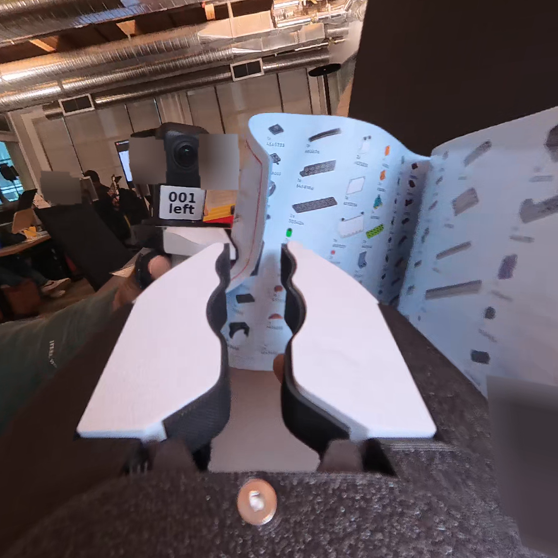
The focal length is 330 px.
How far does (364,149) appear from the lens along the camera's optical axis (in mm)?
157

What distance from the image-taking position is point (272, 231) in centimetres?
15.3

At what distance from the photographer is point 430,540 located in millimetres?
49

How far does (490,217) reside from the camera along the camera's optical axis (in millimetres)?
130

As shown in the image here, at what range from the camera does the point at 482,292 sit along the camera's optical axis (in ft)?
0.42

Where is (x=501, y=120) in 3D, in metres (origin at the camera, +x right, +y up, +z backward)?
(0.117, 0.085, -0.183)

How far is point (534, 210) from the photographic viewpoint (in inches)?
4.45

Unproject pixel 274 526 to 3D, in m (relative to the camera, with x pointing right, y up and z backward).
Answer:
(-0.001, -0.035, -0.048)

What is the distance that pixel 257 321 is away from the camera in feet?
0.55

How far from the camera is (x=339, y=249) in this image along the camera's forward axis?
16.6 centimetres

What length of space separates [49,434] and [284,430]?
0.38 metres

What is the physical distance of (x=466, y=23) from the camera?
8.02 inches

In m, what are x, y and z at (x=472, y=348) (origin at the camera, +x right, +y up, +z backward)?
(0.074, -0.026, -0.134)

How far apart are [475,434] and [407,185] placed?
0.453ft
